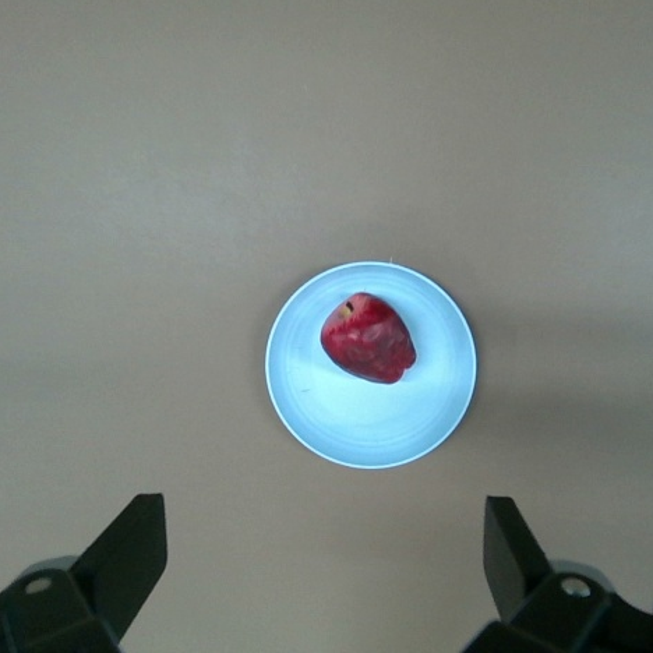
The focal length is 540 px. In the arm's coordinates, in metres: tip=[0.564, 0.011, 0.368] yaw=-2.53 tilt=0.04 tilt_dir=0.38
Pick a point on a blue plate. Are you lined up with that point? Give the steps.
Blue plate: at (362, 423)
Where the gripper would land: (361, 367)
Gap right in the image: about -0.003 m
Gap up in the image: about -0.067 m
Image right, in the arm's axes = (cos(yaw), sin(yaw)) = (cos(-2.53), sin(-2.53)) = (-0.819, -0.574)
Image up, in the arm's axes = (-sin(yaw), cos(yaw)) = (0.574, -0.819)
Move = gap right * image right + gap up * image up = -0.003 * (-0.819, -0.574) + (-0.067) * (0.574, -0.819) = (-0.036, 0.057) m
New position = tip + move = (0.564, 0.011) + (-0.036, 0.057) = (0.528, 0.068) m
Length of the move = sqrt((-0.036)^2 + 0.057^2) = 0.067 m
Lined up (within 0.02 m)? 0.067 >= 0.02, so no
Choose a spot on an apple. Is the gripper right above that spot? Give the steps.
Apple: at (364, 338)
Where the gripper would land: (361, 367)
Gap right in the image: about 0.003 m
Gap up in the image: about 0.027 m
Image right, in the arm's axes = (cos(yaw), sin(yaw)) = (cos(-2.53), sin(-2.53)) = (-0.819, -0.574)
Image up, in the arm's axes = (-sin(yaw), cos(yaw)) = (0.574, -0.819)
Move = gap right * image right + gap up * image up = 0.003 * (-0.819, -0.574) + 0.027 * (0.574, -0.819) = (0.013, -0.024) m
New position = tip + move = (0.564, 0.011) + (0.013, -0.024) = (0.577, -0.013) m
Length of the move = sqrt(0.013^2 + (-0.024)^2) = 0.027 m
Lined up (within 0.02 m)? 0.027 >= 0.02, so no
